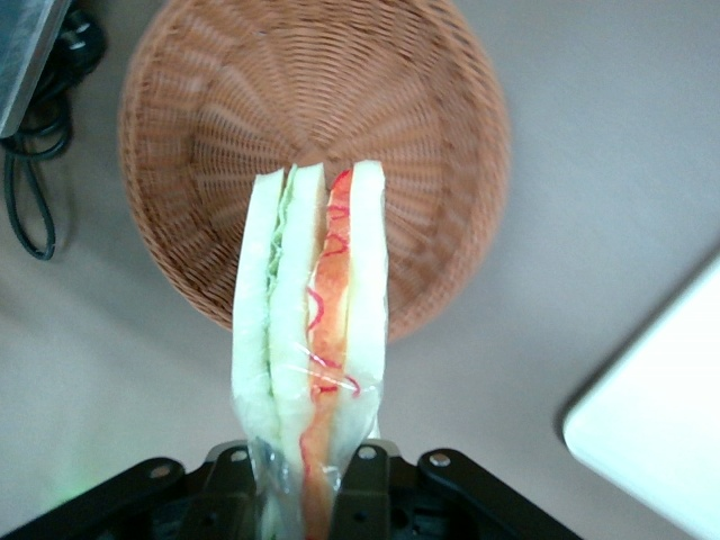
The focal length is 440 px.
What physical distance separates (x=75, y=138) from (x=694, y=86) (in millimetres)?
514

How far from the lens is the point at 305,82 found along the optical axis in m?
0.342

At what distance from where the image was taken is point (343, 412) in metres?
0.128

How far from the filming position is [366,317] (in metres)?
0.143

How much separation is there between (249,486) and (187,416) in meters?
0.414

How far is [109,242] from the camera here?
16.78 inches

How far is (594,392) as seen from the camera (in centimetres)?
38.7

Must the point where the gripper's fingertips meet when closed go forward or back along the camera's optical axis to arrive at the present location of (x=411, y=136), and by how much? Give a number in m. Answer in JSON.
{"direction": "forward", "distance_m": 0.177}

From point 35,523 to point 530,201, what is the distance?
1.157 ft

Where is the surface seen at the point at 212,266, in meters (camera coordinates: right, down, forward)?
(-0.133, -0.009, 0.384)

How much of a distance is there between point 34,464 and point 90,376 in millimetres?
159

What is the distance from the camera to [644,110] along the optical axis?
0.324 meters

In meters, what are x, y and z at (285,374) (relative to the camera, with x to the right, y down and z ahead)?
(-0.024, 0.030, 0.132)

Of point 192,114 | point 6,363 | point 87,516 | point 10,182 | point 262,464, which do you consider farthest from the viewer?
point 6,363

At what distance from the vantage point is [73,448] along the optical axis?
0.508 meters

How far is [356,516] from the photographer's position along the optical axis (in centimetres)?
8.5

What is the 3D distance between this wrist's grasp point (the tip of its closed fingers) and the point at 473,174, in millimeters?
219

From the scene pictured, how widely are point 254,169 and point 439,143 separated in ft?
0.509

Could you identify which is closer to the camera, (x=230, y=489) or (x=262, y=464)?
(x=230, y=489)

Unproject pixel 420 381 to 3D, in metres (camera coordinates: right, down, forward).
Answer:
(0.054, 0.101, 0.415)

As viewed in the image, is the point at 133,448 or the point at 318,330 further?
the point at 133,448

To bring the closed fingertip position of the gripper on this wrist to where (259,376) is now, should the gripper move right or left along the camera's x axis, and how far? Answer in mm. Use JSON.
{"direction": "left", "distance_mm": 20}

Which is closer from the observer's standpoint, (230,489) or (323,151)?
(230,489)

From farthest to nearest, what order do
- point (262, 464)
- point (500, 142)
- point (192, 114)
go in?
point (192, 114) → point (500, 142) → point (262, 464)

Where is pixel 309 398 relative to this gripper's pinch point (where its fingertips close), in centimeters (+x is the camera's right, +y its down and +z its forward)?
(-0.4, -1.6, -3.5)

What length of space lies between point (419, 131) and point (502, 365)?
0.719 ft

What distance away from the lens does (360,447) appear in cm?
12.0
